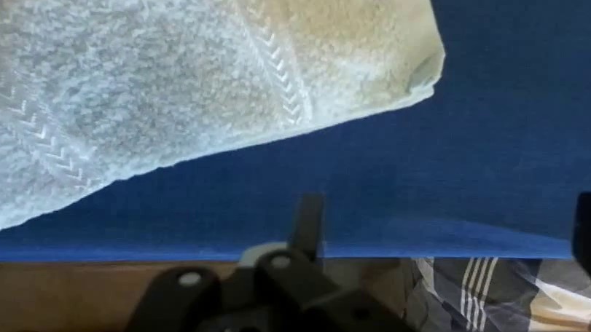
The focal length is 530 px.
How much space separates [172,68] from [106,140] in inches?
1.60

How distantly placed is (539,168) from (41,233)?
0.23 meters

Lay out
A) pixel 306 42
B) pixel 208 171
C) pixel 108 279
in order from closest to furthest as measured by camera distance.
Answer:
pixel 306 42, pixel 208 171, pixel 108 279

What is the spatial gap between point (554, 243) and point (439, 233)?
0.07 meters

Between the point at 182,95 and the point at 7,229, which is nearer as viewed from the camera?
the point at 182,95

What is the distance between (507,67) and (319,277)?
6.38 inches

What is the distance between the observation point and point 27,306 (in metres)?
1.25

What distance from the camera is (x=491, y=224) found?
263 millimetres

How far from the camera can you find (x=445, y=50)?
0.737ft

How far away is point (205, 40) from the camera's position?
0.690 ft

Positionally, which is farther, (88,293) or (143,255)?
(88,293)

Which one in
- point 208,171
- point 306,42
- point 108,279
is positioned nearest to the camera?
point 306,42

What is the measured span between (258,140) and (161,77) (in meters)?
0.05

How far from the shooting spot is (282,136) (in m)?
0.23

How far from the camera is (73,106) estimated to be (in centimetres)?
21.6

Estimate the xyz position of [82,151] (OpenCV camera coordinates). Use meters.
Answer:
(-0.084, -0.006, 0.223)

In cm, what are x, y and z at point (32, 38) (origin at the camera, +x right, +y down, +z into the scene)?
(-9.4, -4.6, 20.2)

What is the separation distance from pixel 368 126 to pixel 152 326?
0.510 ft

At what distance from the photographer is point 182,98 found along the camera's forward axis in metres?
0.22

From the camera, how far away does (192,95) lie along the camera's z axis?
0.717 feet

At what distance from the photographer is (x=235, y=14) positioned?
0.21 m

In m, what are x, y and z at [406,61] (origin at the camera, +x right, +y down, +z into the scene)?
(0.047, -0.044, 0.222)

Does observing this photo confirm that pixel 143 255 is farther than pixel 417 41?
Yes
